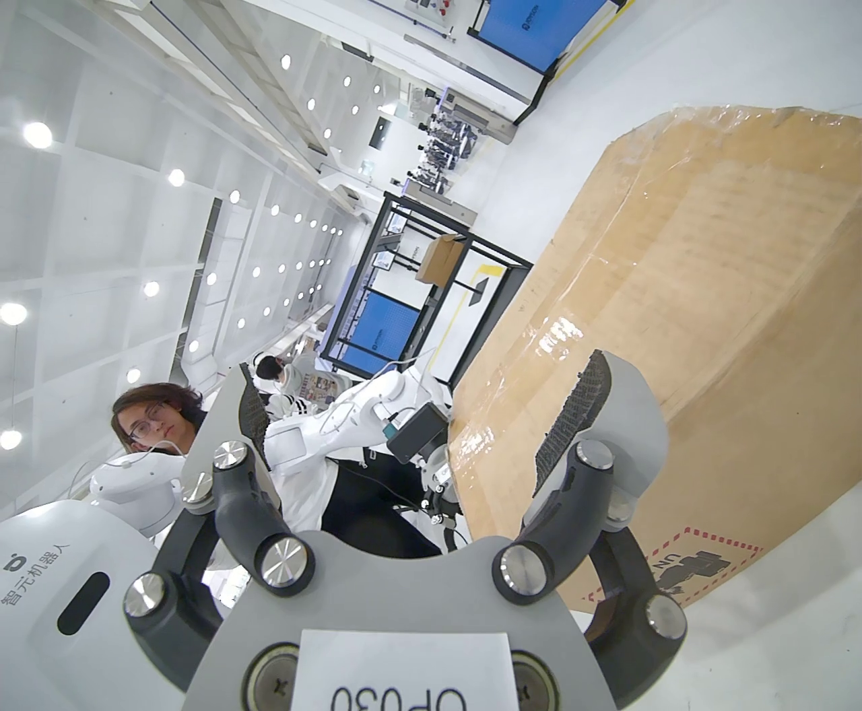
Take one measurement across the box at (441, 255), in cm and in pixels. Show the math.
Actual size ≈ 23.5 cm
Edges: (428, 283), (451, 234)
Size in the image = √((451 − 428)² + (283 − 234)²) = 54 px
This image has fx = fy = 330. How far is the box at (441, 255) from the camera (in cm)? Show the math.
Depth = focal length × actual size / size in the image = 330 × 23.5 / 54 = 143.6 cm
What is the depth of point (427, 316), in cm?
154.9
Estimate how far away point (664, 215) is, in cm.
17.6
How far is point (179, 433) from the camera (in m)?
1.000
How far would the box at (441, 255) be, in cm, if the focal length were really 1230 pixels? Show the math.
Depth = focal length × actual size / size in the image = 1230 × 23.5 / 54 = 535.3 cm
